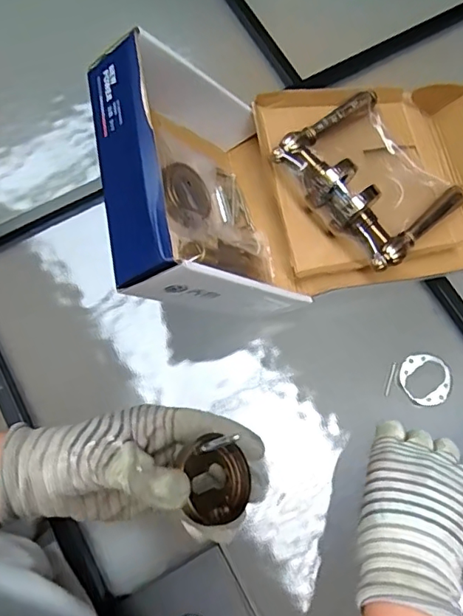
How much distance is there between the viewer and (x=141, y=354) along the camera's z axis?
2.044 ft

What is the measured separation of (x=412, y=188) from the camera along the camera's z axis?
0.480 m

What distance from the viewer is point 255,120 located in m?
0.478

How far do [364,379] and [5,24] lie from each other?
3.408 ft

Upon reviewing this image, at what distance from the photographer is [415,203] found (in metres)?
0.474

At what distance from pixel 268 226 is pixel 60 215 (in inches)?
7.79

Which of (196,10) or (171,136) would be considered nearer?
(171,136)

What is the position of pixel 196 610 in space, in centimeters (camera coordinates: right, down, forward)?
(-2.5, 22.7, 40.4)

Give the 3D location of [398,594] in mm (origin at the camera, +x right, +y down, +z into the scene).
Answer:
(100, 172, 316)

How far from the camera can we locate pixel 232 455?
0.351 metres

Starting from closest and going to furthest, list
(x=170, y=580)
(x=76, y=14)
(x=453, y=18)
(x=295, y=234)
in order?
1. (x=170, y=580)
2. (x=295, y=234)
3. (x=453, y=18)
4. (x=76, y=14)

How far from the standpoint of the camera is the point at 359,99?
0.487m

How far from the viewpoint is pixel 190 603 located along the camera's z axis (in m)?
0.406

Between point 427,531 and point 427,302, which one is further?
point 427,302

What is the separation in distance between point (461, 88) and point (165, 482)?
0.451 metres

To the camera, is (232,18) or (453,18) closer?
(453,18)

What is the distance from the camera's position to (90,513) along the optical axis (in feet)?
1.151

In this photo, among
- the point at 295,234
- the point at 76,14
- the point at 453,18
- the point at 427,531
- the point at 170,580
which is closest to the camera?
the point at 427,531

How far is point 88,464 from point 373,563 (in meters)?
0.188

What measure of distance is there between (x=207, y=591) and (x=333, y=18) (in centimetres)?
108.8

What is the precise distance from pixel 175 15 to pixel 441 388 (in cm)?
103.4

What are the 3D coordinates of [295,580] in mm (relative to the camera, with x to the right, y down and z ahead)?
(54, 229, 447)

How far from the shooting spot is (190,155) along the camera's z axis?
18.02 inches
